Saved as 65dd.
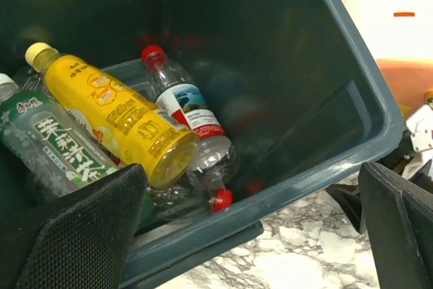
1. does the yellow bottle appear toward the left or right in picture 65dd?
Left
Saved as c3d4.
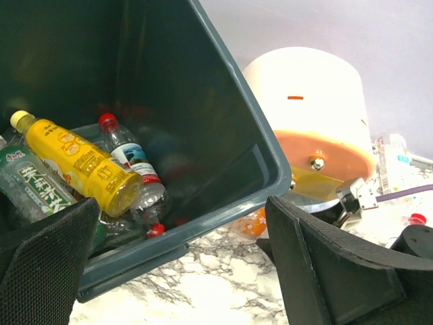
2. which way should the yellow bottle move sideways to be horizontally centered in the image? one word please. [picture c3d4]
Right
